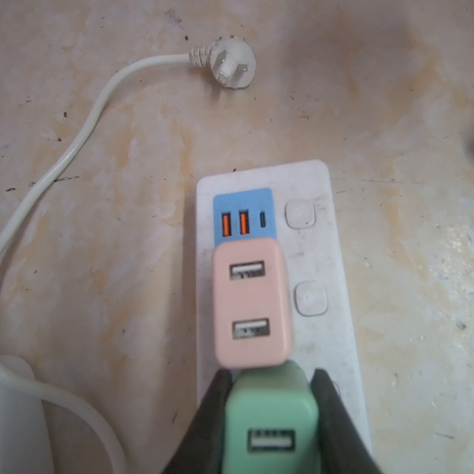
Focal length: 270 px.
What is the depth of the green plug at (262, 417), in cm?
7.2
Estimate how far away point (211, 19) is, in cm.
22.9
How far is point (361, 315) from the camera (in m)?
0.15
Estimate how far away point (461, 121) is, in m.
0.18
